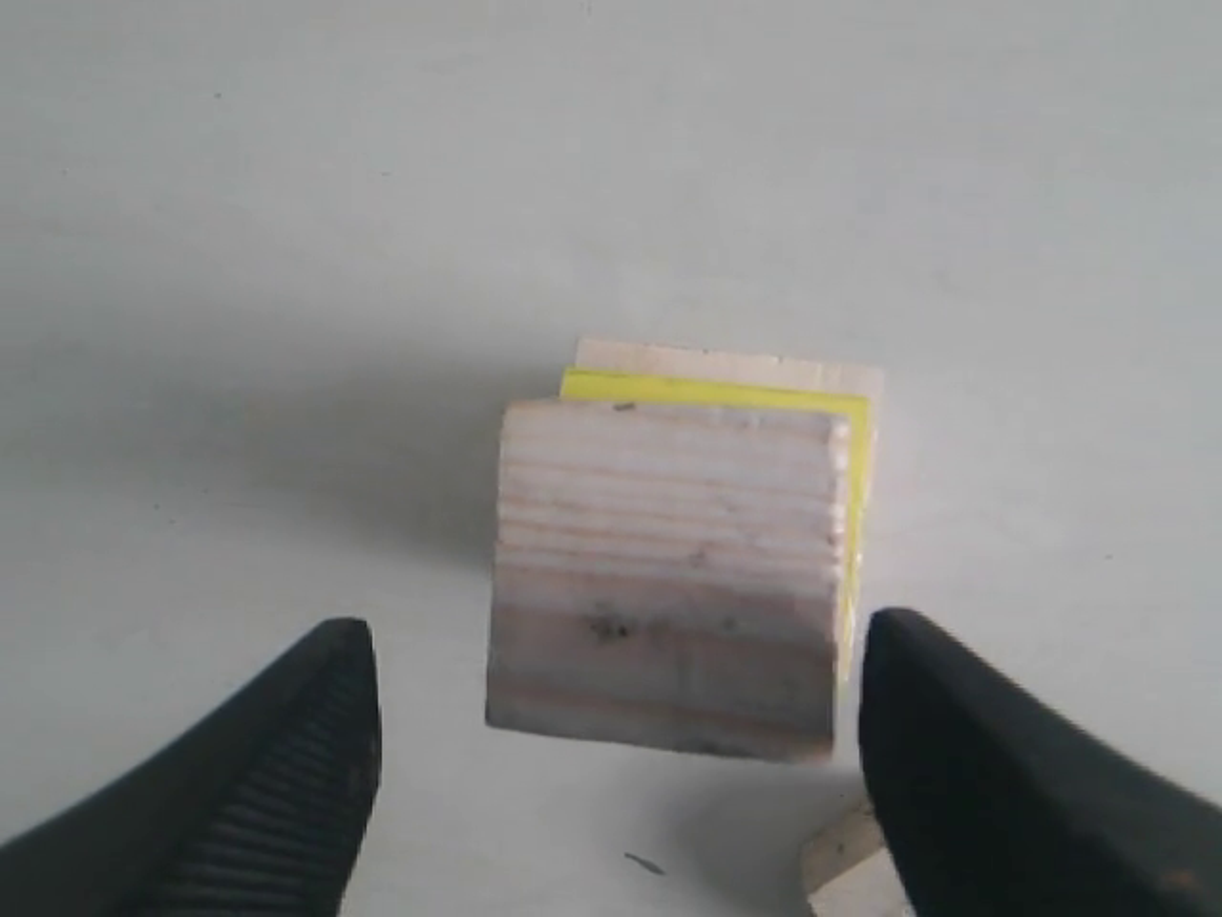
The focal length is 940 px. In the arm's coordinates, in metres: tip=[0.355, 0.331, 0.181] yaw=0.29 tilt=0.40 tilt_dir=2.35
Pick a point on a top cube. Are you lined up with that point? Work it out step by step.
Top cube: pixel (667, 575)
Going straight down, the gripper lands at: (634, 659)
Offset right in the picture ≈ 0.003 m
Offset up in the picture ≈ 0.011 m
Picture right, in the arm's axes = (cos(yaw), sin(yaw)) = (cos(0.29), sin(0.29)) = (0.958, 0.286)
Picture up, in the arm's axes = (-sin(yaw), cos(yaw)) = (-0.286, 0.958)
Move = offset right · picture right + offset up · picture up = 0.003 · (0.958, 0.286) + 0.011 · (-0.286, 0.958) = (0.000, 0.011) m
New position = tip + move = (0.355, 0.331) + (0.000, 0.011) = (0.355, 0.342) m
Length of the move = √(0.000² + 0.011²) = 0.011 m
Lined up (within 0.02 m)? 0.011 < 0.02, so yes
